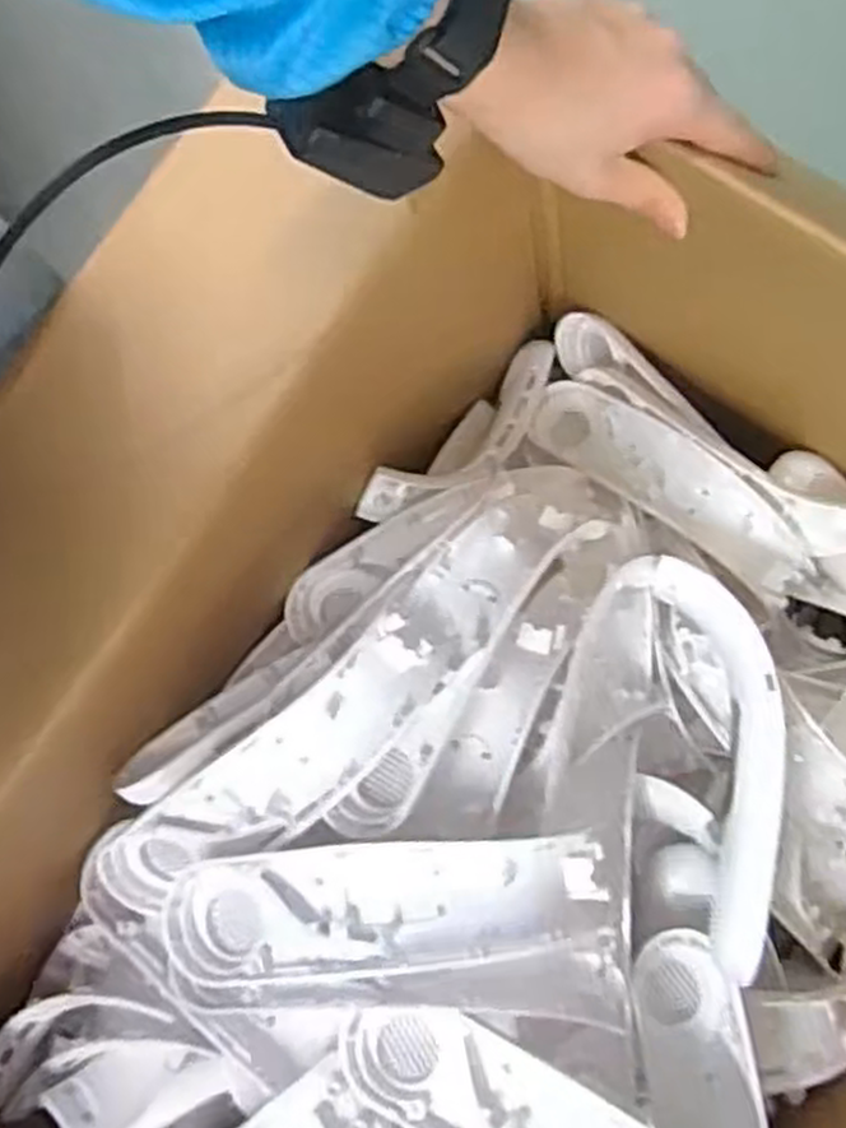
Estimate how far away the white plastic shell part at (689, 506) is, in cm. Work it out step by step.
Edge pixels: (543, 393), (814, 575)
True span ≈ 19.9 cm
Span in the image = √((814 - 543)² + (575 - 393)²) = 326 px
Focal length ≈ 970 px
Depth = focal length · true span / span in the image = 970 · 19.9 / 326 = 59.2 cm
